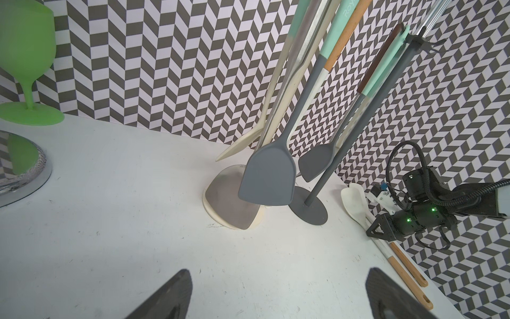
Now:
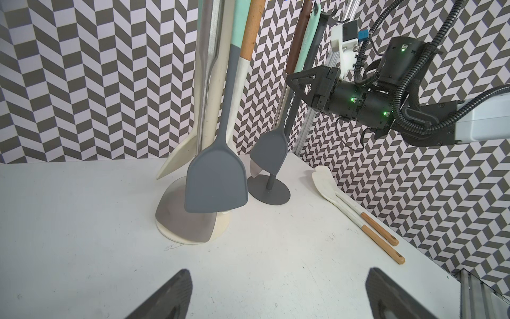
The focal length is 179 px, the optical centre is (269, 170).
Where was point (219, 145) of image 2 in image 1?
[280, 143]
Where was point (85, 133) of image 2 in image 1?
[157, 106]
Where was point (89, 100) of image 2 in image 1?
[168, 79]
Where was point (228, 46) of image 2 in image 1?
[314, 54]
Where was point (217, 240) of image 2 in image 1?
[251, 230]
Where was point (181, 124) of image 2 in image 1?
[234, 114]
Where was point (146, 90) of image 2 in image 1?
[214, 78]
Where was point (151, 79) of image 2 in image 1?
[220, 69]
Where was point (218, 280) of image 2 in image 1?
[249, 268]
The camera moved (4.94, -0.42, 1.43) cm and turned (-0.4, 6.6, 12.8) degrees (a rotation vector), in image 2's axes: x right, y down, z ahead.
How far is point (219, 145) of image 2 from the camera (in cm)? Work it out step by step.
Same point in image 1: (280, 143)
Lens distortion: small
With the camera's turn undone = (280, 143) rotated by (0.4, -6.6, -12.8) degrees = (253, 142)
Shift in x = 253 - 219 = 34 px
Pixels from centre = 253 - 269 = -16 px
Depth = (focal length * move right - pixels from centre * move ahead) / shift = (179 * 4.94 - (-16) * 1.43) / 34 = (884.26 - (-22.88)) / 34 = 907.14 / 34 = 26.7 cm
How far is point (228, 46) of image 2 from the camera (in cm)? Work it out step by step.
Same point in image 1: (314, 54)
Lens distortion: small, but non-square pixels can throw off triangulation
Depth ≈ 20.1 cm
